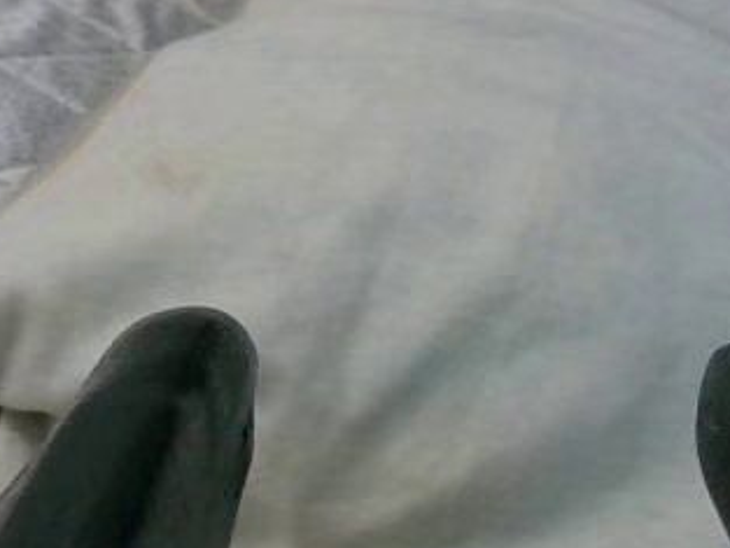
<question>Which is farther out, the surface at (369, 197) or the surface at (185, 318)?</question>
<answer>The surface at (369, 197) is the more distant one.</answer>
<question>Need depth of the surface at (549, 246) from the camera.</question>
<answer>Close to 6.9 in.</answer>
<question>Depth estimate for the surface at (17, 294), please.</question>
<answer>8.0 in or so.</answer>
<question>how far away is the surface at (518, 180) from the camera in this shot</question>
<answer>I'd estimate 7.2 in.</answer>
<question>Please report the distance between the lens and the surface at (560, 264).</question>
<answer>Close to 6.9 in.</answer>
<question>How far is the surface at (474, 411) from me, looking through this camera?</question>
<answer>6.7 in, roughly.</answer>
